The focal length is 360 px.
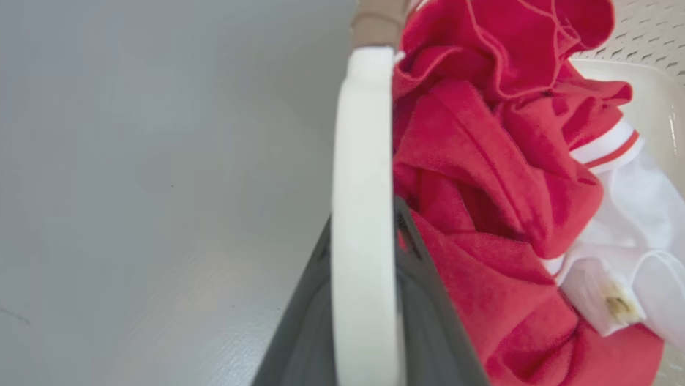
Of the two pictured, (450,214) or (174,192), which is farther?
(174,192)

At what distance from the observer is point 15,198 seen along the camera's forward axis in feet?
0.82

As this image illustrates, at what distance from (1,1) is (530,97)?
365mm

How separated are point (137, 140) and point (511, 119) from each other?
0.24 m

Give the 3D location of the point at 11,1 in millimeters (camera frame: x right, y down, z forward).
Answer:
(-247, -143, 257)

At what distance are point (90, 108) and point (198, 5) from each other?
0.11 metres

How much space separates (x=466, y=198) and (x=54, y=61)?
11.96 inches

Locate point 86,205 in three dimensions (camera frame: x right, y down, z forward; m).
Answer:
(-0.176, 0.008, 0.247)

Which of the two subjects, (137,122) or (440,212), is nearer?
(440,212)

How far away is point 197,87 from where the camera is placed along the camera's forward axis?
0.25 m

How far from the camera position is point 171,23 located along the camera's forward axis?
256mm

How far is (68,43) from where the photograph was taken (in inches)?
10.22

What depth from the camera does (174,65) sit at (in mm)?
254

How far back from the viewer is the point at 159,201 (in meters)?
0.25

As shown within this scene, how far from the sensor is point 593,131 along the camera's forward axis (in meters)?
0.14

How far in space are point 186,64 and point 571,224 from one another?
254 millimetres

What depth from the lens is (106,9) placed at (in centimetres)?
26.1

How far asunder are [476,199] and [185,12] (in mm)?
246

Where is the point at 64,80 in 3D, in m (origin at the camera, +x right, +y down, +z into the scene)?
(-0.200, -0.081, 0.256)

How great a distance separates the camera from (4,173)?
25.2 cm

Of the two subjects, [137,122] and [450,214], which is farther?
[137,122]
